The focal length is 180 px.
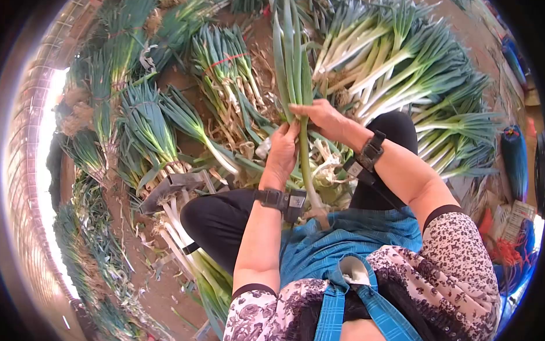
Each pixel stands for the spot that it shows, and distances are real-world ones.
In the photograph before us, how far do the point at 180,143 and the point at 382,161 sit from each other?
1.012m

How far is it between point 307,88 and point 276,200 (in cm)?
25.3

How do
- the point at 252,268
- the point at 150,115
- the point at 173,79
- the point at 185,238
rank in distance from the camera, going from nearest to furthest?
1. the point at 252,268
2. the point at 185,238
3. the point at 150,115
4. the point at 173,79

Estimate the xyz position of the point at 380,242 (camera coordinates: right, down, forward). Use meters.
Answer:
(0.218, 0.144, 0.292)

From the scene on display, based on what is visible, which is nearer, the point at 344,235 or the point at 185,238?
the point at 344,235

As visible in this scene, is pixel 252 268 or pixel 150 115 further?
pixel 150 115

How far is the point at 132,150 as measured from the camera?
824 mm

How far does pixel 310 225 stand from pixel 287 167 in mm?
202

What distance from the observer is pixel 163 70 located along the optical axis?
970mm

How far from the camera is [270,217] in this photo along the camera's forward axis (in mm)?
325

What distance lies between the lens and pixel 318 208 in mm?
376

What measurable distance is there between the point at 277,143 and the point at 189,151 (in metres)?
0.753

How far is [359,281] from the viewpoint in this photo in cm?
17.9

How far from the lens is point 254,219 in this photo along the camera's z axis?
328mm

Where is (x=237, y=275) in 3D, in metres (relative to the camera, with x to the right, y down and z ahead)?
(-0.067, 0.193, 0.287)

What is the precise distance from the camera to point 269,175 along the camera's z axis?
0.355m

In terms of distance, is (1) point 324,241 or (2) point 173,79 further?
(2) point 173,79

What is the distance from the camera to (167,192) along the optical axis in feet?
2.256

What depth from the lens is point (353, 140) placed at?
309 mm

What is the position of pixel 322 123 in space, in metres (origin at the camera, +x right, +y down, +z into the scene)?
(0.099, -0.094, 0.336)

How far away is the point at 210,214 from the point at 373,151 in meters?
0.385

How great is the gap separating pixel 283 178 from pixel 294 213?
7.3cm

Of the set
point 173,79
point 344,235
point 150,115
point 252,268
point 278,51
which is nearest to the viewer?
point 252,268
